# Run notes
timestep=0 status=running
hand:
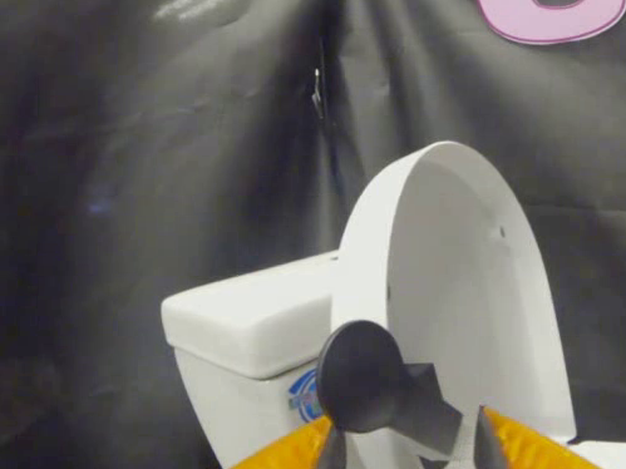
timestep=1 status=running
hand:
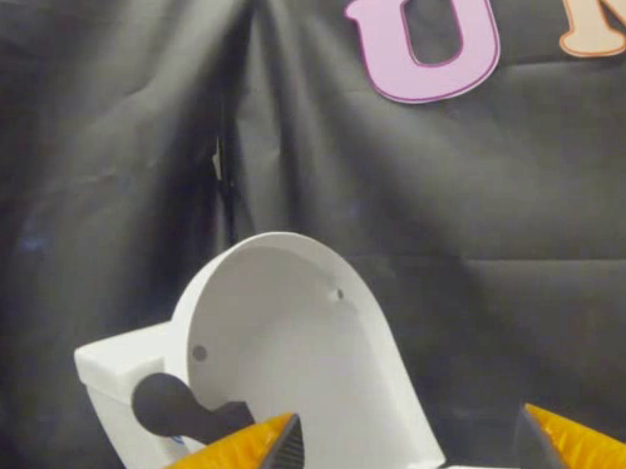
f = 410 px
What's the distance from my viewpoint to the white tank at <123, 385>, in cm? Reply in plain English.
As far as I can tell, the white tank at <123, 385> is 26.0 centimeters from the camera.
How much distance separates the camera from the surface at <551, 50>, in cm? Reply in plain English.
In this image, the depth of the surface at <551, 50> is roughly 56.1 centimeters.
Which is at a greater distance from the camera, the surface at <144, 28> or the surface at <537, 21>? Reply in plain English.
When the surface at <144, 28> and the surface at <537, 21> are compared by camera distance, the farther is the surface at <144, 28>.
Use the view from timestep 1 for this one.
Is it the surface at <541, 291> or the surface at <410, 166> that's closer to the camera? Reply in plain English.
Of the surface at <541, 291> and the surface at <410, 166>, the shallower in depth is the surface at <541, 291>.
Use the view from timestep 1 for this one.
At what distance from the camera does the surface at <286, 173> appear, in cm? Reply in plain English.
Looking through the camera, the surface at <286, 173> is about 83.1 centimeters away.
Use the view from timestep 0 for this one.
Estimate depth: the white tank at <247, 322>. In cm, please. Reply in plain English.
Measured from the camera, the white tank at <247, 322> is 19.8 centimeters away.
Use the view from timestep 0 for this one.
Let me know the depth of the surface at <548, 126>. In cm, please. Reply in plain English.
Looking through the camera, the surface at <548, 126> is about 57.5 centimeters away.
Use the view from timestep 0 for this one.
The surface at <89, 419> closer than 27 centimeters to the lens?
Nope.
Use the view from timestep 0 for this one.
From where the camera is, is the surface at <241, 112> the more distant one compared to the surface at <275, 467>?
Yep.
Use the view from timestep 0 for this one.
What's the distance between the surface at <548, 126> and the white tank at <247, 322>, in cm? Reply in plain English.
Between the surface at <548, 126> and the white tank at <247, 322>, the distance is 61.5 centimeters.
